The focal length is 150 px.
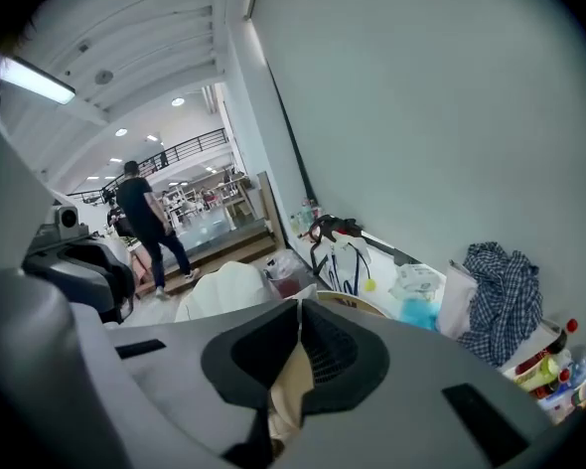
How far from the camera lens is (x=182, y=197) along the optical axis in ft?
16.86

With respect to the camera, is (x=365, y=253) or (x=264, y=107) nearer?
(x=365, y=253)

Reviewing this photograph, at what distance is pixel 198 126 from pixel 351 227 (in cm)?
716.3

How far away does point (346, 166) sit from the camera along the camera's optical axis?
2.288ft

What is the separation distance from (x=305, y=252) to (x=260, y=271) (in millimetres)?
413

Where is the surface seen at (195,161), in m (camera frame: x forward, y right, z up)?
(5.327, -4.135, 3.014)

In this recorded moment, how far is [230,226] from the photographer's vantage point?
2.71m

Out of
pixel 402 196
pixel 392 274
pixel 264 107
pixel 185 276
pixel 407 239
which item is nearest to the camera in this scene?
pixel 402 196

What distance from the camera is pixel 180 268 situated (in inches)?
78.15

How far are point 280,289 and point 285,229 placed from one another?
30.27 inches

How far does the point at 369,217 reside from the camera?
69.7 cm

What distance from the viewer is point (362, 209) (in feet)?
2.40

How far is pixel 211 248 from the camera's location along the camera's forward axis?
2142 millimetres

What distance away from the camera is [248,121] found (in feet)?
3.93

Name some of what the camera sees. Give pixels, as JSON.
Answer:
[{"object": "cream tea bag", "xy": [287, 389]}]

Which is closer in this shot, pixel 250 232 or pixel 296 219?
pixel 296 219

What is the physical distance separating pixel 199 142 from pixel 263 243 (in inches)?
237.56

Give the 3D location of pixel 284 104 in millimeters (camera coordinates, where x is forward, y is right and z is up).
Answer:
(954, -77, 1016)
